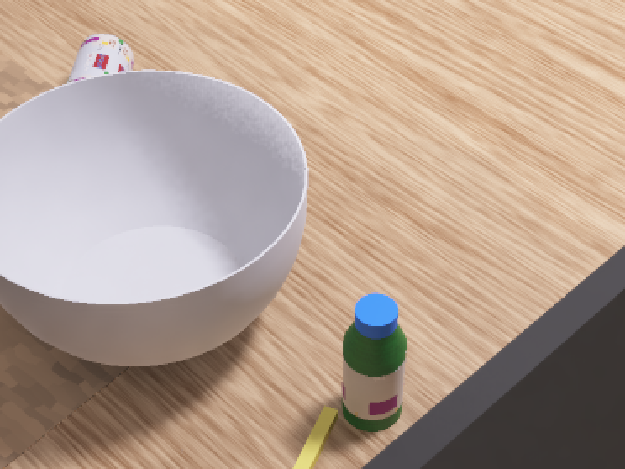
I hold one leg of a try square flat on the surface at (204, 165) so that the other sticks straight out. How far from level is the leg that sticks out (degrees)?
27
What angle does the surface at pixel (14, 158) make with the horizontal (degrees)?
82
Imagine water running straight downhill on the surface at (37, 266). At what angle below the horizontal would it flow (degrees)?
50
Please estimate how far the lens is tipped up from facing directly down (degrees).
45
